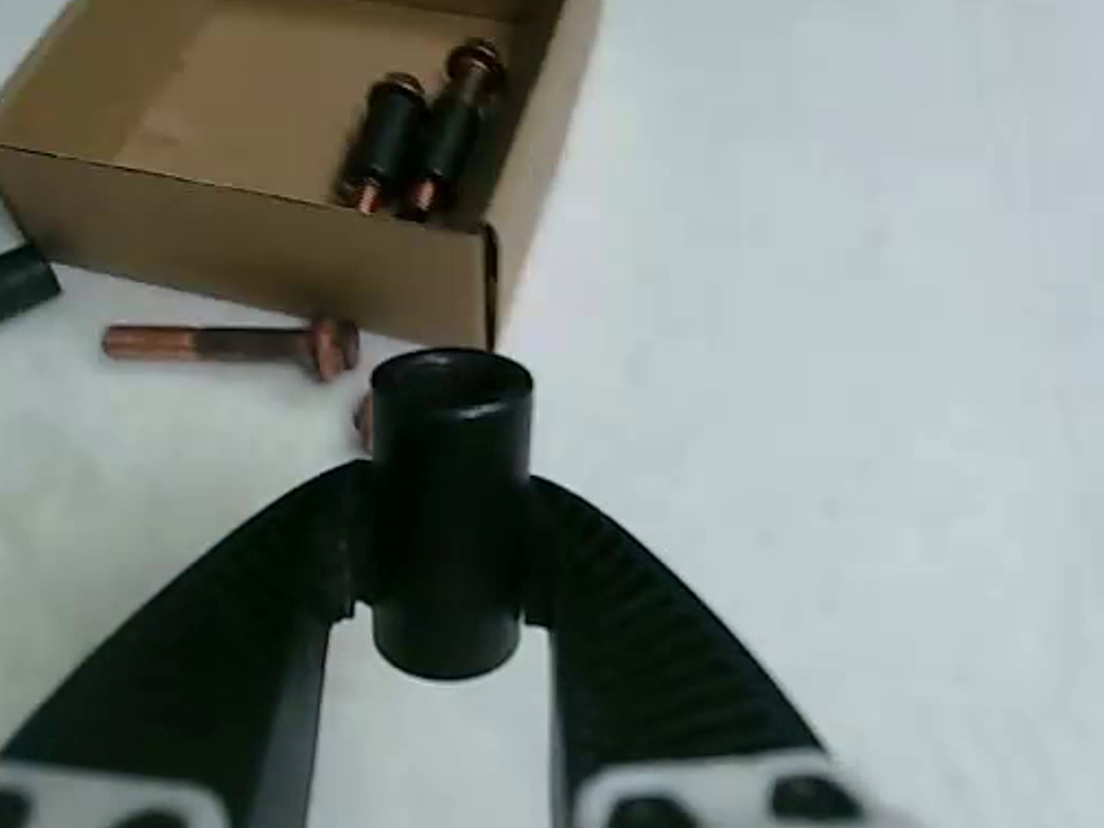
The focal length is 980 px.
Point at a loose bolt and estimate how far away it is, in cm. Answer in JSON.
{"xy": [231, 347], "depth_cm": 28.3}
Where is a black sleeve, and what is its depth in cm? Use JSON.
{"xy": [450, 487], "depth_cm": 12.1}
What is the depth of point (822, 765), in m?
0.08
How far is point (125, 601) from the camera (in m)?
0.25
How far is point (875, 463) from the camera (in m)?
0.27
